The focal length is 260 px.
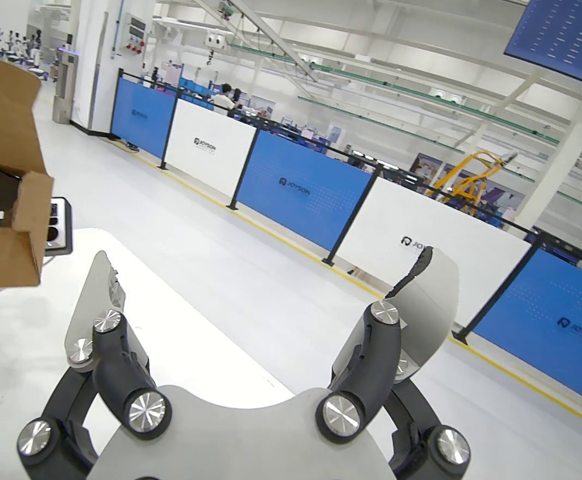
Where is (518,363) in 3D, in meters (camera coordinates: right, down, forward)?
(2.176, 1.185, 2.628)

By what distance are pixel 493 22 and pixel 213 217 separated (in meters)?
4.425

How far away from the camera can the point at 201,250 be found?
2.043m

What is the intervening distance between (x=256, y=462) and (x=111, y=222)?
229.1cm

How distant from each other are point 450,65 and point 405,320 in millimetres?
5111

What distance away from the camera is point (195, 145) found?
3.208m

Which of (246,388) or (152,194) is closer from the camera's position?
(246,388)

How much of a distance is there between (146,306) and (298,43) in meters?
5.232

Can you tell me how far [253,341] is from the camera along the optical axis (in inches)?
57.93

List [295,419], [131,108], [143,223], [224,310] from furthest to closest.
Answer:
1. [131,108]
2. [143,223]
3. [224,310]
4. [295,419]

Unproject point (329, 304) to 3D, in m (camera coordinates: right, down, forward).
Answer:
(0.276, 0.520, 2.155)

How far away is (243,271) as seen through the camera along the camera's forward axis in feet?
6.740

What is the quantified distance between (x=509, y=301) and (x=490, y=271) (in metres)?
0.330

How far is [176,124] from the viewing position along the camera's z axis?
322.8cm

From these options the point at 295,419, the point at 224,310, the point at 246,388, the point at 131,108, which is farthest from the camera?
the point at 131,108

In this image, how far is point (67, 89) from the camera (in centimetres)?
325.8

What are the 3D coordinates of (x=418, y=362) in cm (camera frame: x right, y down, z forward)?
(4.0, 3.9, 8.7)

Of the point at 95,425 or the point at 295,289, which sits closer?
the point at 95,425

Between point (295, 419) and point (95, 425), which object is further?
point (95, 425)

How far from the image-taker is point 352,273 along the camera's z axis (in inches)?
114.27

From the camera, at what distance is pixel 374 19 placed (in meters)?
3.855

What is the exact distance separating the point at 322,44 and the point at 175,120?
9.422 feet

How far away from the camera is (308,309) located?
6.485ft
